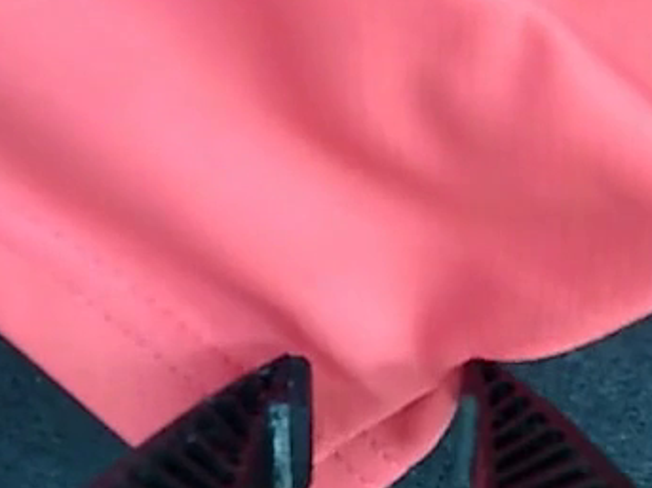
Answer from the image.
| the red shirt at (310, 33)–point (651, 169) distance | 4 cm |
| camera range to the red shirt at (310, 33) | 10 cm |
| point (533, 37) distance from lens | 10 cm |
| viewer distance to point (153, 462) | 10 cm |
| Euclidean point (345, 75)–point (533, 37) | 2 cm |
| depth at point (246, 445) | 11 cm |
